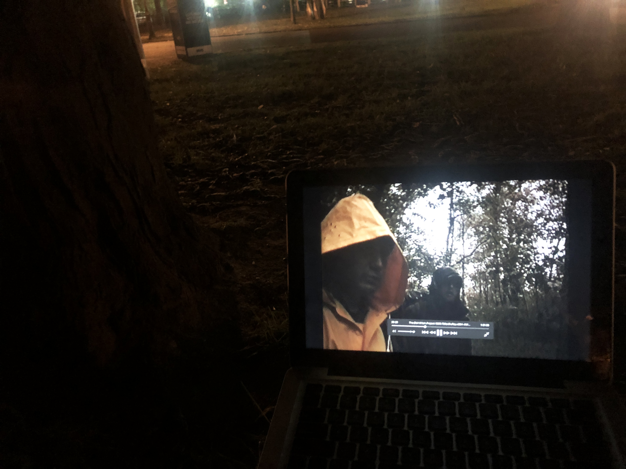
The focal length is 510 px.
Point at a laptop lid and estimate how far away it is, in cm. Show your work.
Pixel: (462, 249)
Edges: (289, 269), (612, 274)
Size in pixels = sqrt((612 - 289)^2 + (274 - 269)^2) = 323 px
Real size ≈ 32.3 cm
Depth = focal length * real size / size in pixels = 510 * 32.3 / 323 = 51.0 cm
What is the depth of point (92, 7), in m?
0.575
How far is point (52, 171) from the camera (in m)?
0.541
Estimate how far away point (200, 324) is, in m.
0.667
